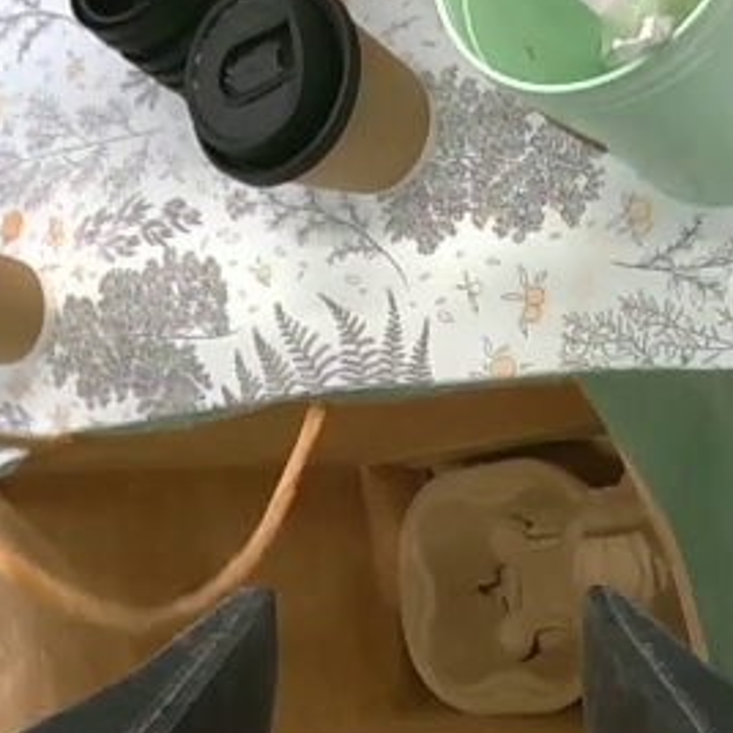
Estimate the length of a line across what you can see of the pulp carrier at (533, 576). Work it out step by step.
True size ≈ 10.6 cm
Endpoints: (514, 457), (555, 708)
Size in the image = √((555 - 514)² + (708 - 457)²) = 254 px
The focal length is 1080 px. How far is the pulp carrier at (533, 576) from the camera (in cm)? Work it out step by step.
Depth = focal length × true size / size in the image = 1080 × 10.6 / 254 = 45.1 cm
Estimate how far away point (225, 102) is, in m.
0.454
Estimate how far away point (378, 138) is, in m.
0.473
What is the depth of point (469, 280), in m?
0.515
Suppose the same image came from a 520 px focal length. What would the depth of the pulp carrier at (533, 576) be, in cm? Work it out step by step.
Depth = focal length × true size / size in the image = 520 × 10.6 / 254 = 21.7 cm
